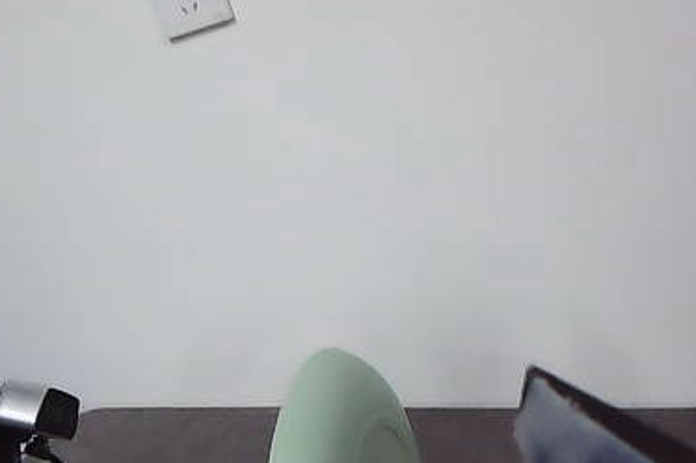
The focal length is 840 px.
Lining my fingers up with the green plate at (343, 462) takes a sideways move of six centimetres to the right.
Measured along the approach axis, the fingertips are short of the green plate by twenty-four centimetres.
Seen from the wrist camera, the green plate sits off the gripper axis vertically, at twenty centimetres down.
